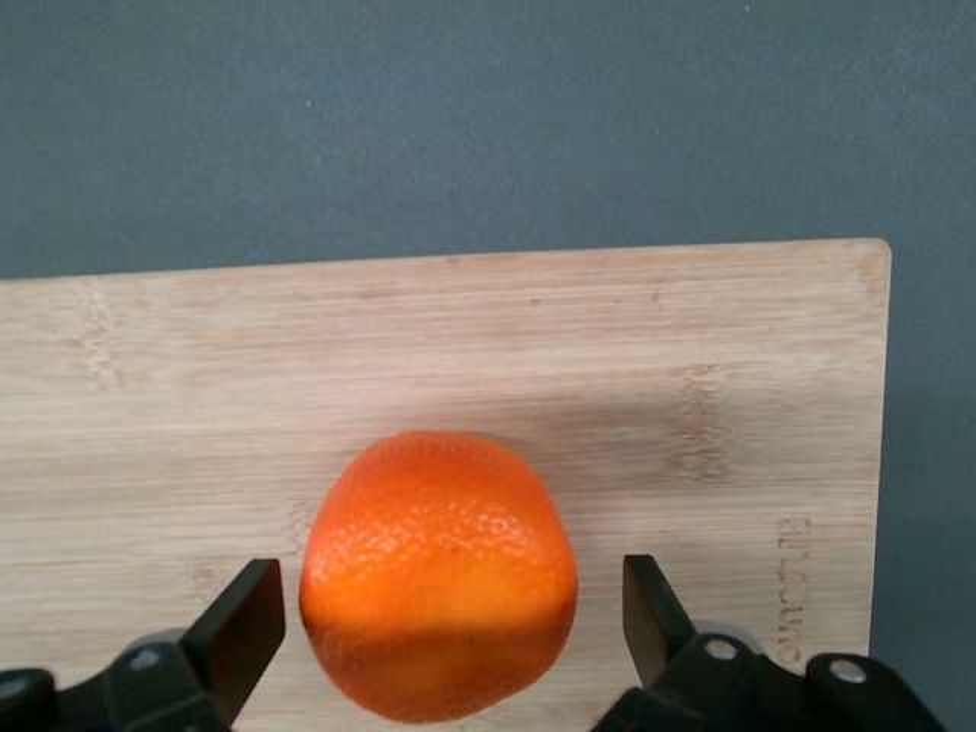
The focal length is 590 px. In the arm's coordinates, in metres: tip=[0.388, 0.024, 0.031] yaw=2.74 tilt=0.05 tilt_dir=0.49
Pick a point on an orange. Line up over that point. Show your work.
Orange: at (438, 590)
Going straight down, the gripper lands at: (455, 595)
Gap right in the picture ≈ 0.001 m
Gap up in the picture ≈ 0.021 m
Picture right, in the arm's axes = (cos(yaw), sin(yaw)) = (cos(2.74), sin(2.74)) = (-0.920, 0.391)
Picture up, in the arm's axes = (-sin(yaw), cos(yaw)) = (-0.391, -0.920)
Move = gap right · picture right + gap up · picture up = 0.001 · (-0.920, 0.391) + 0.021 · (-0.391, -0.920) = (-0.009, -0.019) m
New position = tip + move = (0.388, 0.024) + (-0.009, -0.019) = (0.379, 0.005) m
Length of the move = √((-0.009)² + (-0.019)²) = 0.021 m
Lined up to begin with (within 0.02 m)? 0.021 ≥ 0.02, so no
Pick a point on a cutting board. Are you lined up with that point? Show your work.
Cutting board: at (690, 392)
Going straight down, the gripper lands at: (455, 595)
Gap right in the picture ≈ 0.070 m
Gap up in the picture ≈ 0.052 m
Picture right, in the arm's axes = (cos(yaw), sin(yaw)) = (cos(2.74), sin(2.74)) = (-0.920, 0.391)
Picture up, in the arm's axes = (-sin(yaw), cos(yaw)) = (-0.391, -0.920)
Move = gap right · picture right + gap up · picture up = 0.070 · (-0.920, 0.391) + 0.052 · (-0.391, -0.920) = (-0.085, -0.020) m
New position = tip + move = (0.388, 0.024) + (-0.085, -0.020) = (0.303, 0.004) m
Length of the move = √((-0.085)² + (-0.020)²) = 0.087 m
Lined up (within 0.02 m)? 0.087 ≥ 0.02, so no
